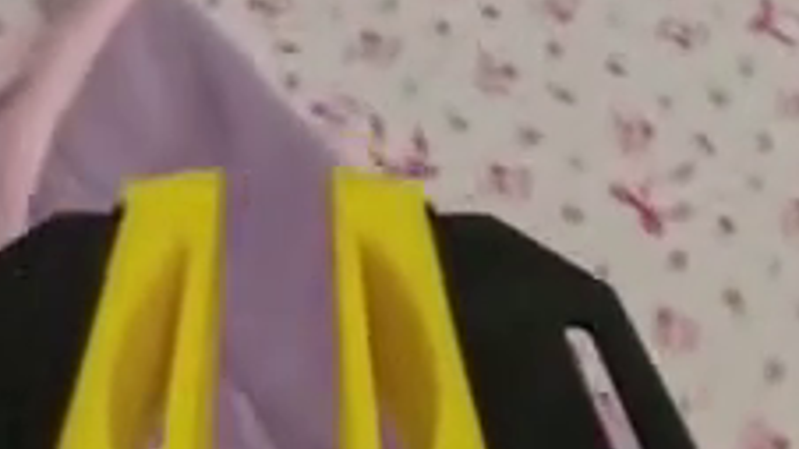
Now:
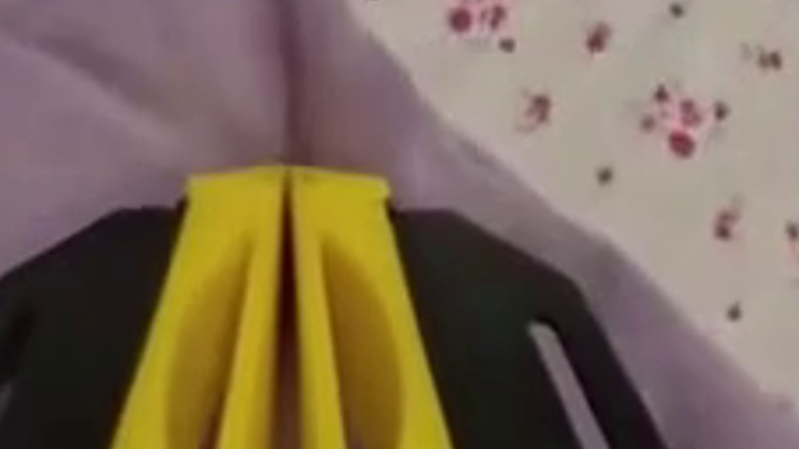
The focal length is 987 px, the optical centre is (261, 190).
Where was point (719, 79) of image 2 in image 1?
out of view
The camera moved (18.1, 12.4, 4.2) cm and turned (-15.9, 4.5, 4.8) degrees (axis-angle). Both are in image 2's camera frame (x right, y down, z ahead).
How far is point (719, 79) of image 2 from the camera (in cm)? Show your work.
Same point in image 1: out of view, so can't triangulate
Depth by eye: about 21.4 cm
